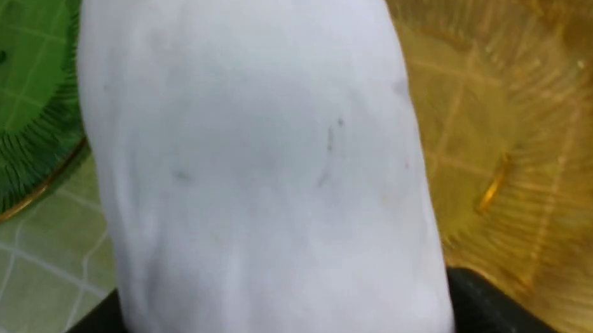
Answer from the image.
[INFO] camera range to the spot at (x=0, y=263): 12 inches
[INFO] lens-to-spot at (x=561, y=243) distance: 9 inches
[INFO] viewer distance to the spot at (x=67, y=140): 12 inches
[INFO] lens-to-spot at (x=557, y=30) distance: 10 inches
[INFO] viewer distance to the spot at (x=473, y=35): 10 inches
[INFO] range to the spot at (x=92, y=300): 11 inches
